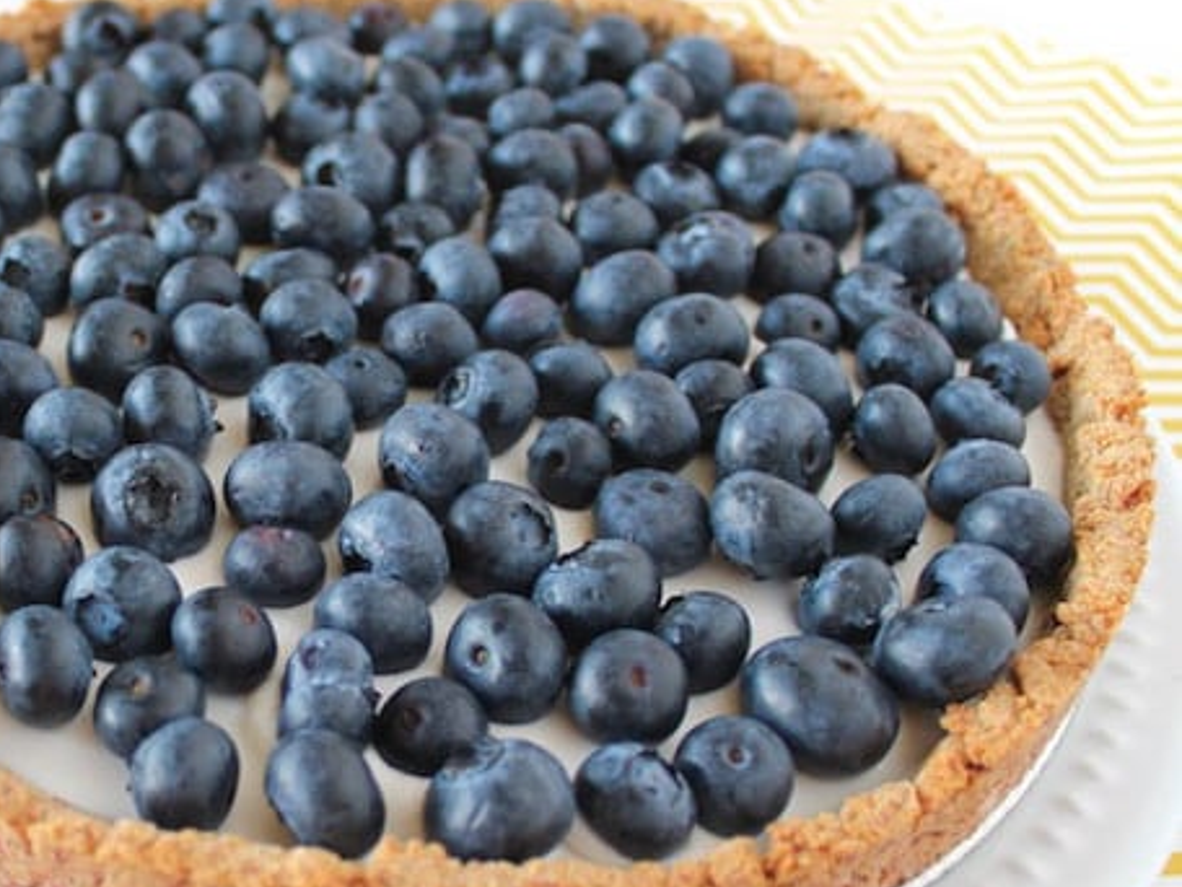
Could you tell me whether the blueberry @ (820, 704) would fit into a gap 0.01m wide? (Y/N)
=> N
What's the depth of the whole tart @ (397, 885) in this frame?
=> Approximately 0.384m.
